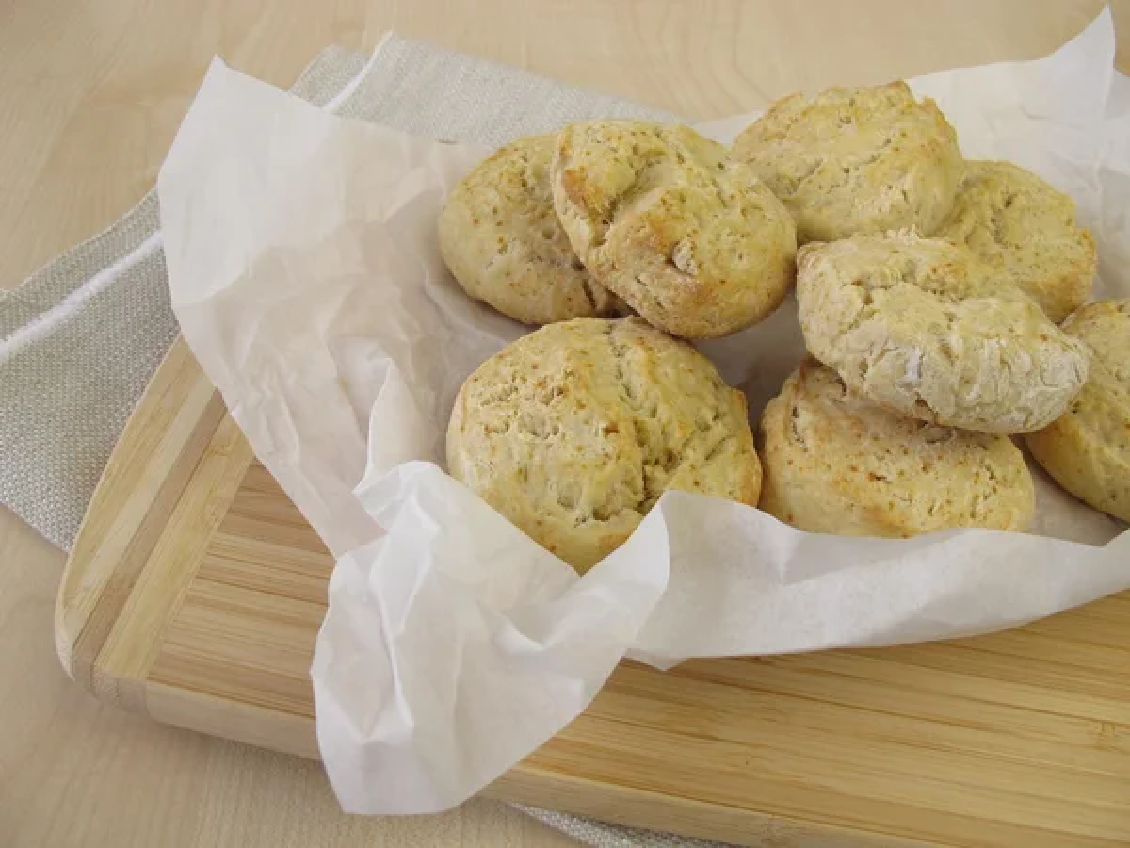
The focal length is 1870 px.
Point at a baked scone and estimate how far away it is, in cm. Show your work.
Position in the image: (597, 432)
Endpoints: (447, 440), (748, 424)
Apparent size = sqrt((748 - 447)**2 + (440 - 424)**2) = 301 px
Physical size ~ 7.2 cm
Depth = focal length * physical size / apparent size = 1870 * 7.2 / 301 = 44.7 cm
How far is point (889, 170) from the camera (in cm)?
48.6
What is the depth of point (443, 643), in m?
0.406
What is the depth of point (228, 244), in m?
0.487
